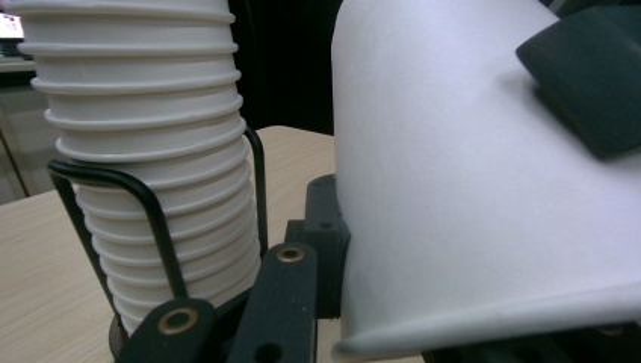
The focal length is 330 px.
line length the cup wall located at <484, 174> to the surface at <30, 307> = 312 millimetres
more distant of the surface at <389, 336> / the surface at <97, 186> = The surface at <97, 186>
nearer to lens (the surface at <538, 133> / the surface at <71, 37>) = The surface at <538, 133>
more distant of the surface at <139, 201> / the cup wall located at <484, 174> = The surface at <139, 201>
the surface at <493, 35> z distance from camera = 74 millimetres
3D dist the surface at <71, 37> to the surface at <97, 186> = 60 millimetres
